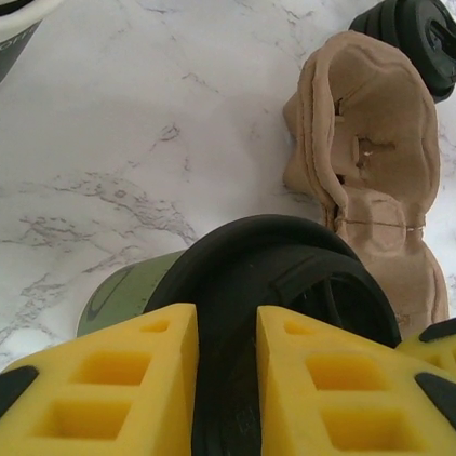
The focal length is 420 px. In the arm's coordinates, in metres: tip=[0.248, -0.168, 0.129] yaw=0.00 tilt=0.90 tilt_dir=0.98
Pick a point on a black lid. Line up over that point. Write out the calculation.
Black lid: pixel (280, 262)
Spot straight below the gripper: (228, 326)
Gap right in the image: about 0.017 m
Gap up in the image: about 0.015 m
Image right, in the arm's axes = (cos(yaw), sin(yaw)) = (cos(0.00), sin(0.00)) = (1.000, 0.000)
Image up, in the arm's axes = (-sin(yaw), cos(yaw)) = (0.000, 1.000)
Move = gap right * image right + gap up * image up = 0.017 * (1.000, 0.000) + 0.015 * (0.000, 1.000) = (0.017, 0.015) m
New position = tip + move = (0.248, -0.168) + (0.017, 0.015) = (0.265, -0.153) m
Length of the move = sqrt(0.017^2 + 0.015^2) = 0.023 m
Lined up before the move (within 0.02 m)? 0.023 >= 0.02, so no
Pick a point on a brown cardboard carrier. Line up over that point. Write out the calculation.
Brown cardboard carrier: pixel (372, 153)
Spot straight below the gripper: (228, 326)
Gap right in the image: about 0.180 m
Gap up in the image: about 0.094 m
Image right, in the arm's axes = (cos(yaw), sin(yaw)) = (cos(0.00), sin(0.00)) = (1.000, 0.000)
Image up, in the arm's axes = (-sin(yaw), cos(yaw)) = (0.000, 1.000)
Move = gap right * image right + gap up * image up = 0.180 * (1.000, 0.000) + 0.094 * (0.000, 1.000) = (0.180, 0.094) m
New position = tip + move = (0.248, -0.168) + (0.180, 0.094) = (0.428, -0.074) m
Length of the move = sqrt(0.180^2 + 0.094^2) = 0.203 m
Lined up before the move (within 0.02 m)? 0.203 >= 0.02, so no
